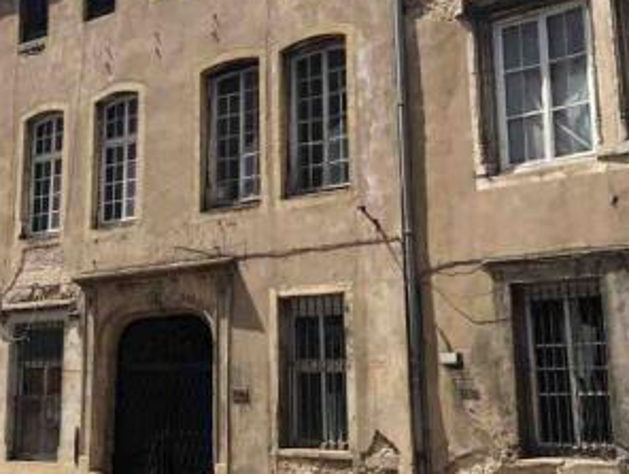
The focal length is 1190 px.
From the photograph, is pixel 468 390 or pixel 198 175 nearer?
pixel 468 390

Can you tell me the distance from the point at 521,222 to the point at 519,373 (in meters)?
1.64

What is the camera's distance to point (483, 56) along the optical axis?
14.3 meters

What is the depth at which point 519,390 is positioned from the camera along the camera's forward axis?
13.5 m

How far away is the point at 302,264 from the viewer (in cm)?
1552

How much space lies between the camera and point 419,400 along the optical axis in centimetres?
1424

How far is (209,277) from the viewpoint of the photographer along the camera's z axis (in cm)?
1645

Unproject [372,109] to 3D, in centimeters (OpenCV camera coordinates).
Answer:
(73, -161, 1512)

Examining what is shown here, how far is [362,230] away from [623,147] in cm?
344

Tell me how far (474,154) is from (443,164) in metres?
0.46

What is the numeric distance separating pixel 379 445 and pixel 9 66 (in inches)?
381

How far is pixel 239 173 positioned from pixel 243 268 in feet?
4.77

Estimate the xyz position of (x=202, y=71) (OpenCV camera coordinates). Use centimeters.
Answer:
(-160, -238, 1702)

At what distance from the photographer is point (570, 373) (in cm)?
1331

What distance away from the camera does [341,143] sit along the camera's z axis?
51.3 ft

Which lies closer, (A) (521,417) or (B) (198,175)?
(A) (521,417)

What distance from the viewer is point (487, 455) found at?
13.7 metres

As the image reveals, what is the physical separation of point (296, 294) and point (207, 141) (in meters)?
2.84

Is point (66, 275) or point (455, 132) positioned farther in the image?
point (66, 275)

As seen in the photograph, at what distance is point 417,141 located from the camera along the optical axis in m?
14.7

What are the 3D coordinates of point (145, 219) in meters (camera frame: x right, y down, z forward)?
(-2.47, -0.24, 17.40)
